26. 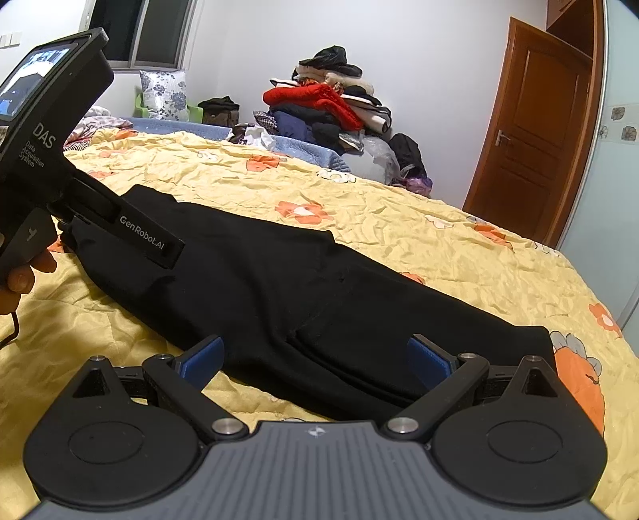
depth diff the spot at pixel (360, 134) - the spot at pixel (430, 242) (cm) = 156.5
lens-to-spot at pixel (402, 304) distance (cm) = 28.0
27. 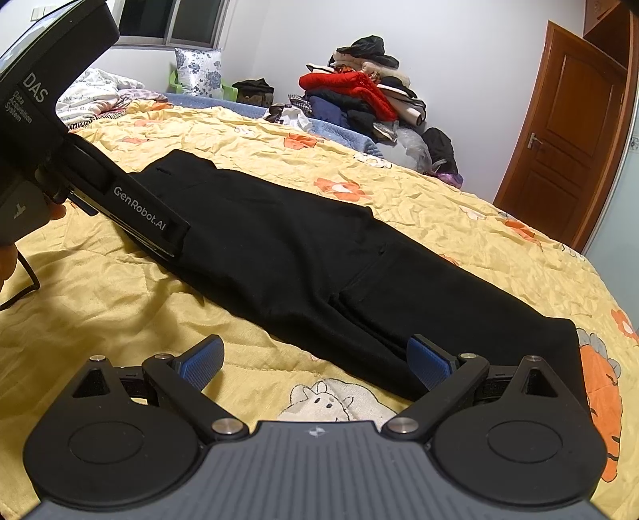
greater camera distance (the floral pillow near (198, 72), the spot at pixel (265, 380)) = floral pillow near (198, 72)
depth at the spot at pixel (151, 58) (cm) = 166.7
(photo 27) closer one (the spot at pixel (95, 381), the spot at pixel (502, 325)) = spot at pixel (95, 381)
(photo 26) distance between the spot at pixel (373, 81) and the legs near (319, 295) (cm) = 254.5
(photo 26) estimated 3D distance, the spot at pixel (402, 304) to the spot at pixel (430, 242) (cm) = 23.7
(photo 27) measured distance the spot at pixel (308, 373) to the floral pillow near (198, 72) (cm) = 254.4
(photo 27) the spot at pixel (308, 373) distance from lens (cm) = 17.1
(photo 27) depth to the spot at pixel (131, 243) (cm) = 23.2
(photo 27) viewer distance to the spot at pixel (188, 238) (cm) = 23.3
